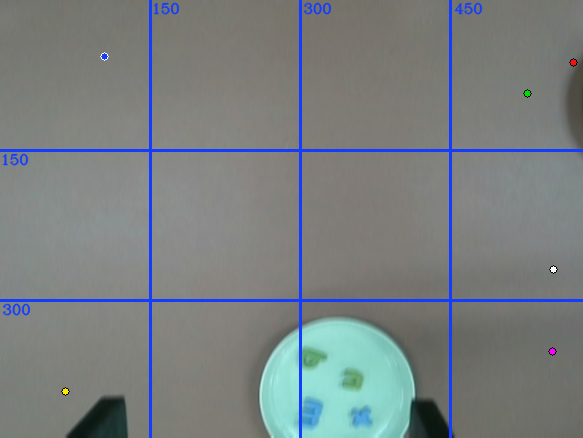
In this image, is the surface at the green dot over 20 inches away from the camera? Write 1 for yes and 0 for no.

1

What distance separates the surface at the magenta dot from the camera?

From where the picture was taken, the surface at the magenta dot is about 25.0 inches away.

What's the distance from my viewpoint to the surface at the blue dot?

The range from the camera to the surface at the blue dot is 25.6 inches.

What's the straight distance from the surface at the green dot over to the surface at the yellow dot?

Measured in 3D, the distance from the surface at the green dot to the surface at the yellow dot is 29.1 inches.

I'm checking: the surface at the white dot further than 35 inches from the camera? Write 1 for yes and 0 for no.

0

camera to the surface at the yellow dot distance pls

The camera is separated from the surface at the yellow dot by 24.8 inches.

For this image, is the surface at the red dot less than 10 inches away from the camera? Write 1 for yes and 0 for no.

0

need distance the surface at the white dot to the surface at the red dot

The surface at the white dot and the surface at the red dot are 11.1 inches apart.

